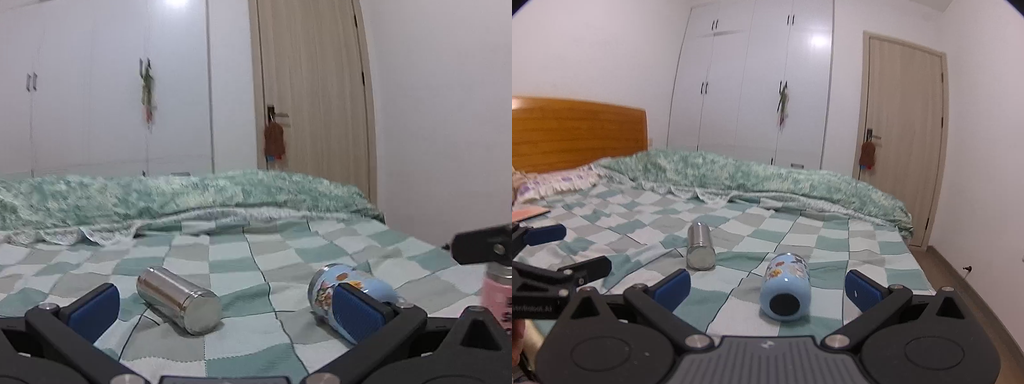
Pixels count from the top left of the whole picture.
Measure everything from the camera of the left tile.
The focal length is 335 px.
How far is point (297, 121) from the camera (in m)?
2.291
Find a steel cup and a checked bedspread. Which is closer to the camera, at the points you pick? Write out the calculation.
Steel cup: at (179, 300), depth ≈ 43.4 cm
Checked bedspread: at (183, 357), depth ≈ 35.5 cm
Compare the depths: 35.5 < 43.4
Closer to the camera: checked bedspread
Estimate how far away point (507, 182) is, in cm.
119.1
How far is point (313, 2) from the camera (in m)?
2.207
